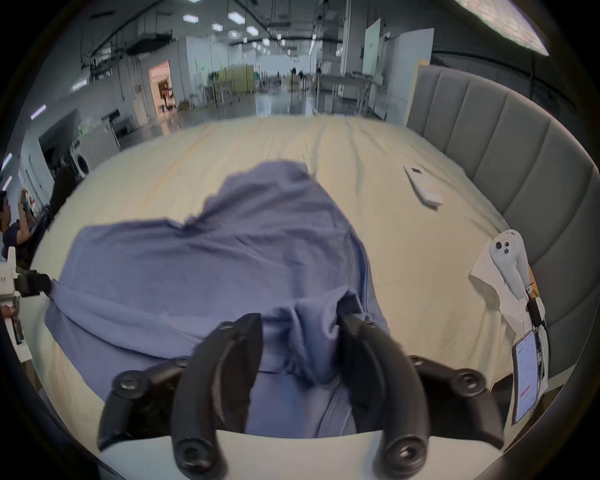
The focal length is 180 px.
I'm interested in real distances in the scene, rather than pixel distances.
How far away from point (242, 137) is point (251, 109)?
3.641 m

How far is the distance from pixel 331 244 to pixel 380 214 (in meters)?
0.115

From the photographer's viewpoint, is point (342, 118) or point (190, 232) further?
point (342, 118)

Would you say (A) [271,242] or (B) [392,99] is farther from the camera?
(B) [392,99]

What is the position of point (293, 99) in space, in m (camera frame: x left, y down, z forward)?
(0.181, -3.694, 3.700)

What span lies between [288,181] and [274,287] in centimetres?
17.7

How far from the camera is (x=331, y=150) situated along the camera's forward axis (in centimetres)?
41.4

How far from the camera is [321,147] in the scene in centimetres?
42.6

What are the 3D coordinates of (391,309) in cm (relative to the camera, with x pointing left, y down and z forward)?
(-10.5, 8.0, 17.7)

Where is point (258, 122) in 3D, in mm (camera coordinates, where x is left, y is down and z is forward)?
(167, -472, 601)

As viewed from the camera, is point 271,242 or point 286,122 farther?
point 286,122

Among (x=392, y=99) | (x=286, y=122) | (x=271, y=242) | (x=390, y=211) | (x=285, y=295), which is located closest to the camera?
(x=285, y=295)

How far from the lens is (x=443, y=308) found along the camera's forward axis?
170 mm

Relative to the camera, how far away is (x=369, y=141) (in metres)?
0.481

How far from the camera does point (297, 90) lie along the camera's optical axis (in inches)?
179.37

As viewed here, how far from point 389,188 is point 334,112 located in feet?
11.261

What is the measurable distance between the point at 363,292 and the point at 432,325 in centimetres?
10.3

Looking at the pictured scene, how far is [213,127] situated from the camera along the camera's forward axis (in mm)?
609

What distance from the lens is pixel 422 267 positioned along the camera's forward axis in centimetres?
20.9

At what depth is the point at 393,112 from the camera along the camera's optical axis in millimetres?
2119

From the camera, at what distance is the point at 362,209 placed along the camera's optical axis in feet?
0.906

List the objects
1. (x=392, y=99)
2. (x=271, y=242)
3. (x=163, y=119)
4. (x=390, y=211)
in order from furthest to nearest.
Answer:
1. (x=163, y=119)
2. (x=392, y=99)
3. (x=390, y=211)
4. (x=271, y=242)

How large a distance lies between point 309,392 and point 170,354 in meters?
0.151
